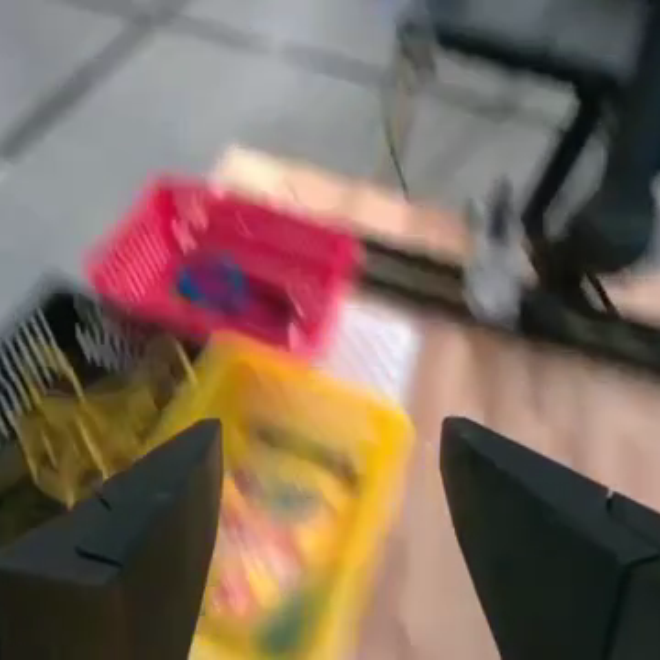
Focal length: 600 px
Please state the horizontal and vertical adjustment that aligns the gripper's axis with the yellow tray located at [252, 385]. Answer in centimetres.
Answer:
Left by 2.9 cm, then down by 9.0 cm
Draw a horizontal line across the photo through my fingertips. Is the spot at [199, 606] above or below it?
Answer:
Below
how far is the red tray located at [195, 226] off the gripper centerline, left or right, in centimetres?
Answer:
Left by 7.6 cm
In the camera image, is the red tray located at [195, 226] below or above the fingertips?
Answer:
Above
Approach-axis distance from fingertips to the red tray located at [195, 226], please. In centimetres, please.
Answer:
Roughly 33.9 cm
